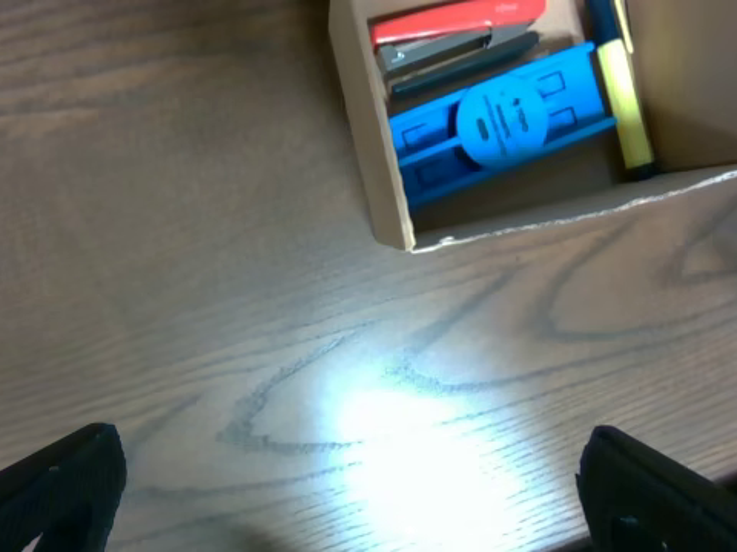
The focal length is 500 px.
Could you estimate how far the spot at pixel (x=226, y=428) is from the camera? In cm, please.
approximately 31.6 cm

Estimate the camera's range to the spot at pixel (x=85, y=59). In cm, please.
approximately 28.2 cm

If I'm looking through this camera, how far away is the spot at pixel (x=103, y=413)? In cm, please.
approximately 30.5 cm

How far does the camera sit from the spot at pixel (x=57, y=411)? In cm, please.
approximately 30.2 cm

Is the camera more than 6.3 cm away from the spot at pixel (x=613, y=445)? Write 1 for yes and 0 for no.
1

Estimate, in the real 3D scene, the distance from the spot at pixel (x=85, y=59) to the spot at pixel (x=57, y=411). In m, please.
approximately 0.215 m

